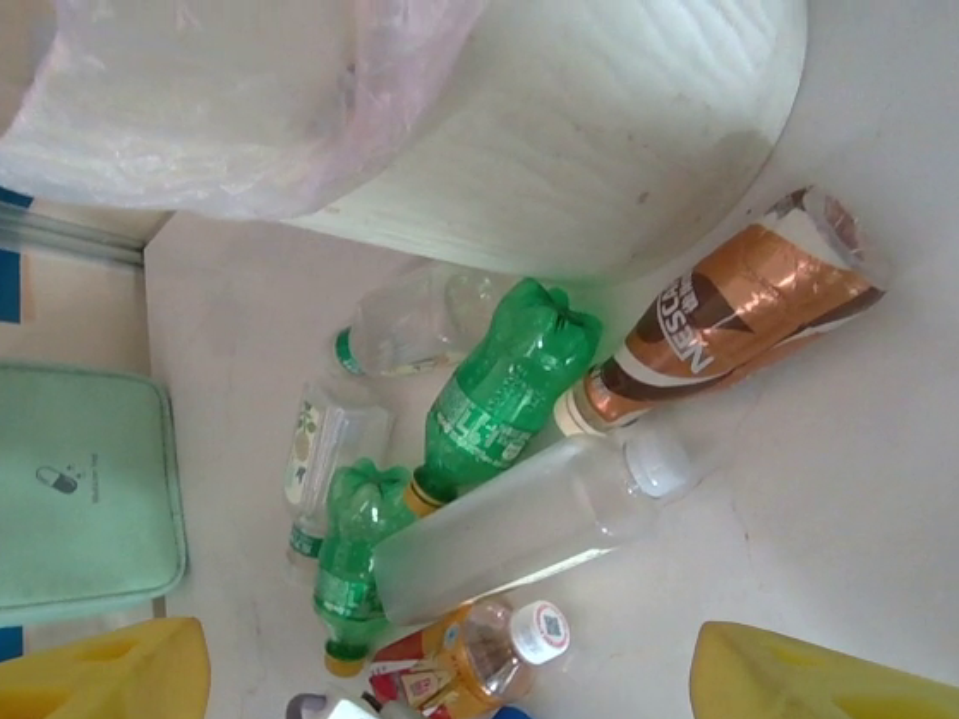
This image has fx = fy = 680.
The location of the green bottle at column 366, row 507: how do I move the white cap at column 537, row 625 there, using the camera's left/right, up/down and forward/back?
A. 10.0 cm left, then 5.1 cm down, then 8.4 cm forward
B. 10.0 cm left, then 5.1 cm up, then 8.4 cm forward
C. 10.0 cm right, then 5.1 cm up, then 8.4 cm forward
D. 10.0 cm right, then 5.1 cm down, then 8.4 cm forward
B
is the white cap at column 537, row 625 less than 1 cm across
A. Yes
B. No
B
